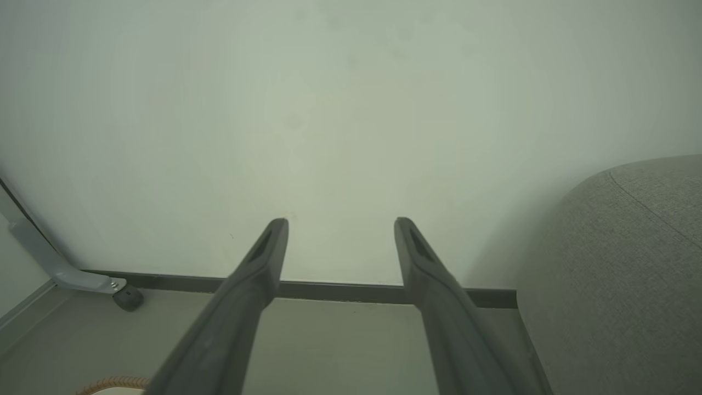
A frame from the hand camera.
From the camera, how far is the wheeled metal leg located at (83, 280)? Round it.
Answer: 23 in
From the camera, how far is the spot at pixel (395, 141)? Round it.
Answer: 14 in
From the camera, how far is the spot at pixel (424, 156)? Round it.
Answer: 14 in
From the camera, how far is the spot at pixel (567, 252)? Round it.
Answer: 11 in
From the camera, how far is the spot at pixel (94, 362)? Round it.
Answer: 19 in
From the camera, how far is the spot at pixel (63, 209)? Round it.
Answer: 21 in
